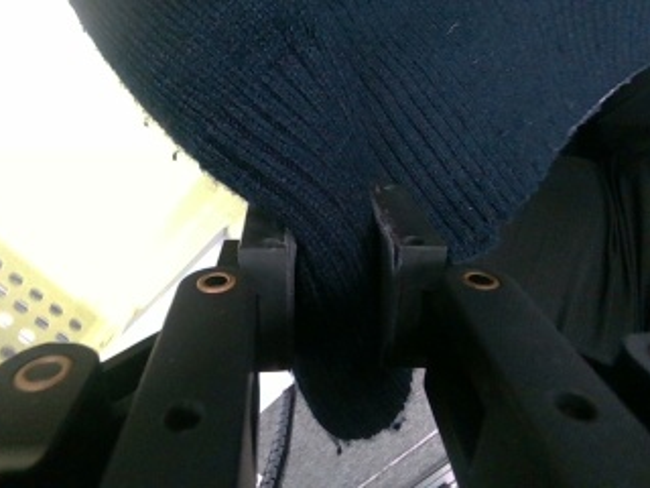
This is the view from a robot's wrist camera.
[INFO] the spot at pixel (9,269) vs the spot at pixel (275,214) nearer: spot at pixel (275,214)
[INFO] range to the spot at pixel (632,253) (millimeters): 408
[INFO] more remote of the spot at pixel (431,314) and the spot at pixel (592,324): spot at pixel (592,324)
[INFO] measured depth of the spot at pixel (319,352) (millimeters): 100
[INFO] the spot at pixel (478,356) camera depth (millimeters): 65
[INFO] straight-line distance the spot at pixel (592,324) to the spot at pixel (9,269) (millimeters): 457
[INFO] Euclidean distance the spot at pixel (431,314) to the spot at pixel (478,356) (millimeters): 19
